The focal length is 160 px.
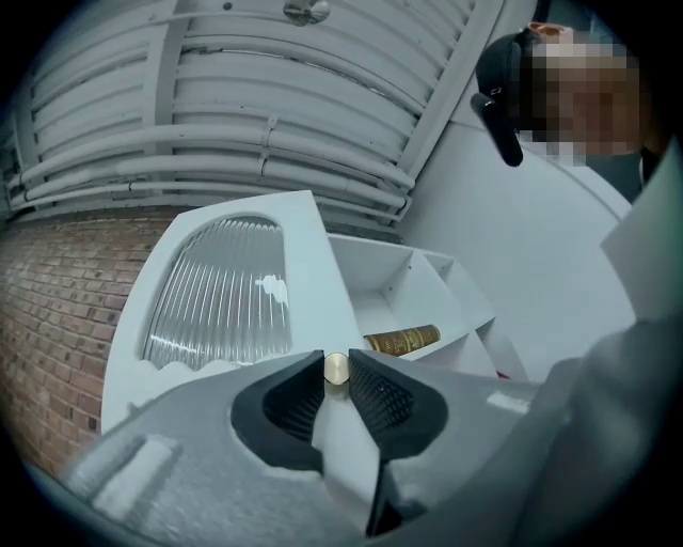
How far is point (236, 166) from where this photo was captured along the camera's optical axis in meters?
0.65

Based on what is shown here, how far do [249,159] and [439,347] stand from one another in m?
1.06

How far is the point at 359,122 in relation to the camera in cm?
94.6

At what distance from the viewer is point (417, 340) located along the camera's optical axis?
28.0 centimetres

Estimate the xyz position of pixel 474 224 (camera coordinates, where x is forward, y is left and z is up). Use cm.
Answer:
(83.3, -86.0, 29.3)

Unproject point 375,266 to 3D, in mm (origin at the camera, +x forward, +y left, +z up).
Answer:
(553, -125, 15)

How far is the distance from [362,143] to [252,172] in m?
0.88

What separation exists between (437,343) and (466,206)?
3.425 ft

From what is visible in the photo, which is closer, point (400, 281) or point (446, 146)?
point (400, 281)

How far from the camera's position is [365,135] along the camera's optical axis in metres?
1.03

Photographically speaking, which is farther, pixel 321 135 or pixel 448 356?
pixel 321 135

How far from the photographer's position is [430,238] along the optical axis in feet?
3.72

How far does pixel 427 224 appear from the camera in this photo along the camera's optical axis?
1.16 m

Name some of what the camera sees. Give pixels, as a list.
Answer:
- small brass knob [335,368]

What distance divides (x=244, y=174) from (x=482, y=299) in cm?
127.5

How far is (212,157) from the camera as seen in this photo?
58.9cm

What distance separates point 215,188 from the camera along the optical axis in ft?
2.30
